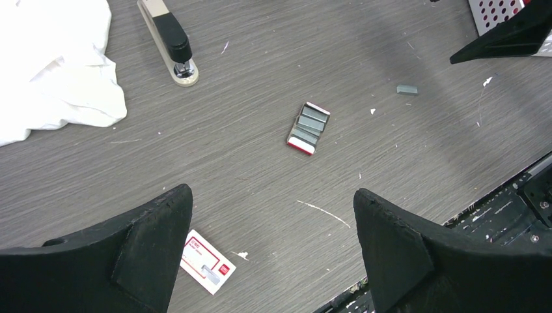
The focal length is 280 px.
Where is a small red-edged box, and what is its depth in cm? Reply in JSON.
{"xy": [313, 117], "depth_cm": 39.8}
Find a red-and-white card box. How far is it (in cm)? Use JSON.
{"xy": [206, 264], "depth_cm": 32.0}
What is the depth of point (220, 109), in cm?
38.6
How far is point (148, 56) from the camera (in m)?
0.39
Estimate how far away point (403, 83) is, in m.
0.45
